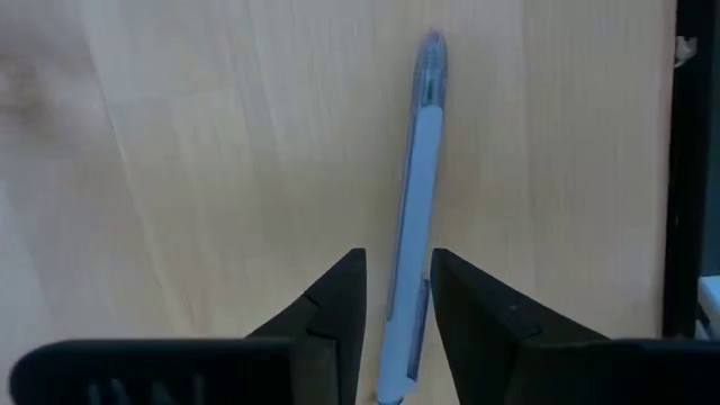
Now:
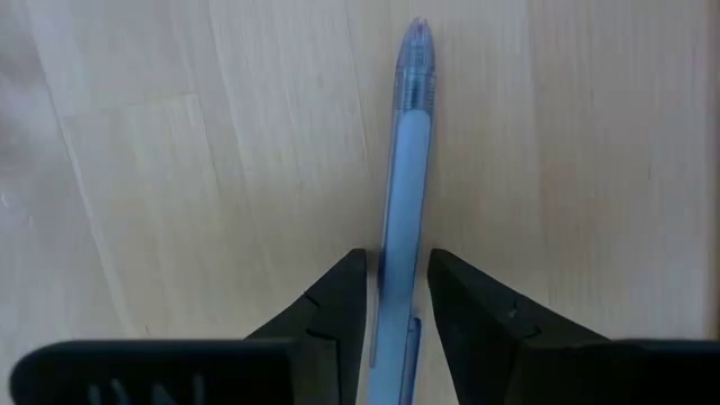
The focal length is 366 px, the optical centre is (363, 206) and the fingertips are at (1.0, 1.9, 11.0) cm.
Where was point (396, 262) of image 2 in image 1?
[411, 235]
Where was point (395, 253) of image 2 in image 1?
[410, 229]
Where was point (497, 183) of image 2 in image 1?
[493, 170]
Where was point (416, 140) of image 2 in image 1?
[431, 132]
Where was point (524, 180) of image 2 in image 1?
[514, 168]
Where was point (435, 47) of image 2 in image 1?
[448, 53]
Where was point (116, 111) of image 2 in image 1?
[161, 101]
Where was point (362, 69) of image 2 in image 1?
[385, 69]
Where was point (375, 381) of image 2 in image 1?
[391, 334]
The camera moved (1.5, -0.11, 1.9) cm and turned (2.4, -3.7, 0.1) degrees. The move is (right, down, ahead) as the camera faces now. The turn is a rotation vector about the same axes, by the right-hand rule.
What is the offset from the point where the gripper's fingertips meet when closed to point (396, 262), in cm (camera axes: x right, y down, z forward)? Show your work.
Same point in image 1: (411, 235)
Lens distortion: small
Corrected for the turn = (411, 235) rotated by (-2.4, 3.7, -0.1) degrees = (436, 251)
Shift in x = 436 − 396 = 40 px
Pixels from centre = 436 − 363 = 73 px
Depth = (focal length × move right − pixels from centre × move ahead) ÷ shift = (366 × 1.5 − 73 × 1.9) ÷ 40 = (549 − 138.7) ÷ 40 = 410.3 ÷ 40 = 10.3 cm
Right of the camera = (x − centre x) × depth ÷ focal length = (396 − 363) × 10.3 ÷ 366 = 0.9 cm
Down from the camera = (y − centre y) × depth ÷ focal length = (262 − 206) × 10.3 ÷ 366 = 1.6 cm
Offset = (right, down, depth) − fingertips = (0.9, 1.6, 10.3) − (1.0, 1.9, 11.0) = (-0.1, -0.3, -0.7) cm
Between the fingers? yes
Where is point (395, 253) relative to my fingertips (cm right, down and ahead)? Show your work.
Same point in image 1: (410, 229)
Lens distortion: small
Corrected for the turn = (410, 229) rotated by (-2.4, 3.7, -0.1) degrees = (435, 245)
Shift in x = 435 − 395 = 40 px
Pixels from centre = 435 − 363 = 72 px
Depth = (focal length × move right − pixels from centre × move ahead) ÷ shift = (366 × 1.5 − 72 × 1.9) ÷ 40 = (549 − 136.8) ÷ 40 = 412.2 ÷ 40 = 10.3 cm
Right of the camera = (x − centre x) × depth ÷ focal length = (395 − 363) × 10.3 ÷ 366 = 0.9 cm
Down from the camera = (y − centre y) × depth ÷ focal length = (253 − 206) × 10.3 ÷ 366 = 1.3 cm
Offset = (right, down, depth) − fingertips = (0.9, 1.3, 10.3) − (1.0, 1.9, 11.0) = (-0.1, -0.6, -0.7) cm
Between the fingers? yes
